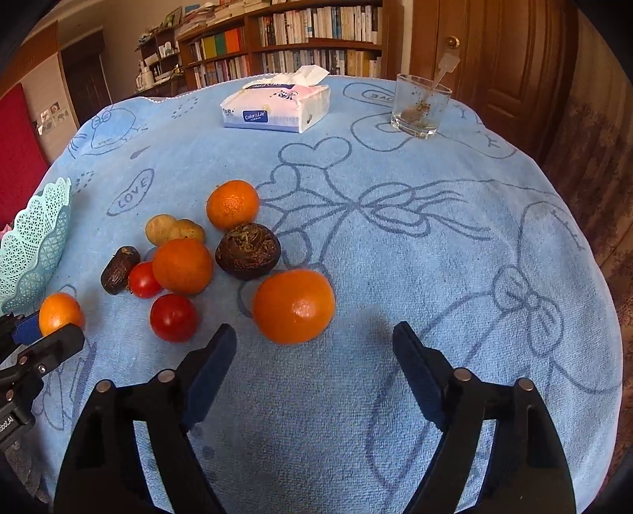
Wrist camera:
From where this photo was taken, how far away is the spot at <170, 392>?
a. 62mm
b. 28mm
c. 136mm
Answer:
a
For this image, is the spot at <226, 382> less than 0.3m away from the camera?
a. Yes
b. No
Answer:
a
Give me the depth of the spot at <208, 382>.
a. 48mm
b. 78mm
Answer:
b
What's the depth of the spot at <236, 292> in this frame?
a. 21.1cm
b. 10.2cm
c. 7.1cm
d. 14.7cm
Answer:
d
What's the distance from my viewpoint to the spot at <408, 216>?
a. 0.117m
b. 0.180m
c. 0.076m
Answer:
b
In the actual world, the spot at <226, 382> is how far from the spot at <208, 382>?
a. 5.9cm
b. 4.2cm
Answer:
b
